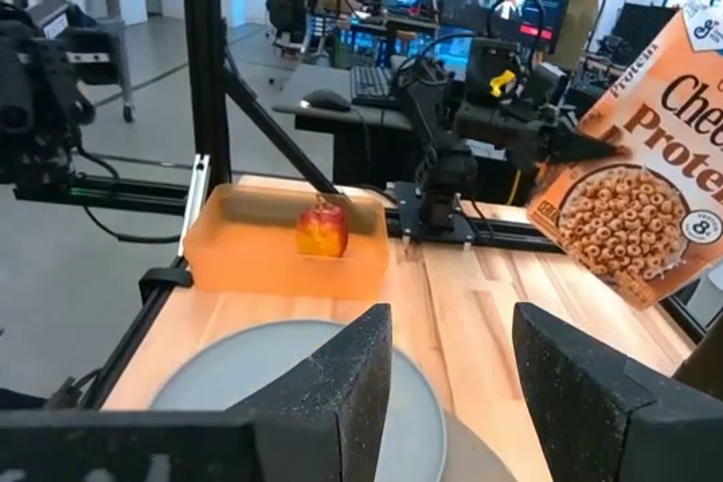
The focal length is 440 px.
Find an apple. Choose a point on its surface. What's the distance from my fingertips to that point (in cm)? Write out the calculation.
Where the fingertips would meet: at (457, 318), depth ≈ 10.9 cm
Apple: at (321, 223), depth ≈ 58.8 cm
Forward = object depth − fingertip depth = 58.8 − 10.9 = 47.9 cm
Right of the fingertips ≈ -13.6 cm
Down from the fingertips ≈ -4.6 cm
Distance = √(forward² + right² + down²) = √(47.9² + (-13.6)² + (-4.6)²) = 50.0 cm
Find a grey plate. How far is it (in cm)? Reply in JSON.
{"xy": [253, 356], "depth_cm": 46.1}
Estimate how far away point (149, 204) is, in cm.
67.6
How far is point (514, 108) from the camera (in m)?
0.558
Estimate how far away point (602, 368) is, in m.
0.069
